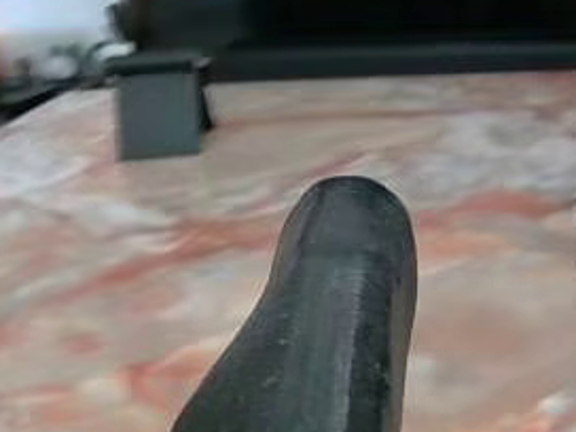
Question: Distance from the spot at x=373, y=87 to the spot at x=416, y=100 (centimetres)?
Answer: 6.9

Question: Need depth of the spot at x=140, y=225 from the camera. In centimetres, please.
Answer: 58.6

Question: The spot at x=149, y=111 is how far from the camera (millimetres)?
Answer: 716

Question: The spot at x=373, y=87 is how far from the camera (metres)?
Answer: 0.867

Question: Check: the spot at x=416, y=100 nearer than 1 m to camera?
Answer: Yes

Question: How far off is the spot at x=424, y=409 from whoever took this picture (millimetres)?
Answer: 356

